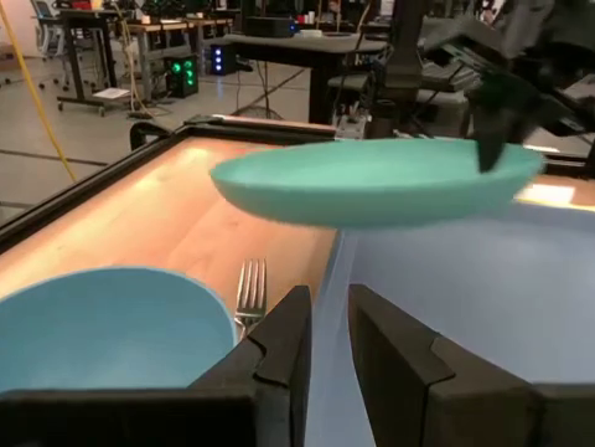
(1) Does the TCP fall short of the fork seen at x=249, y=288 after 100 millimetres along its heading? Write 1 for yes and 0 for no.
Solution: 1
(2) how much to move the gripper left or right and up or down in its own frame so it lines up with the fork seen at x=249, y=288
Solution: left 47 millimetres, down 126 millimetres
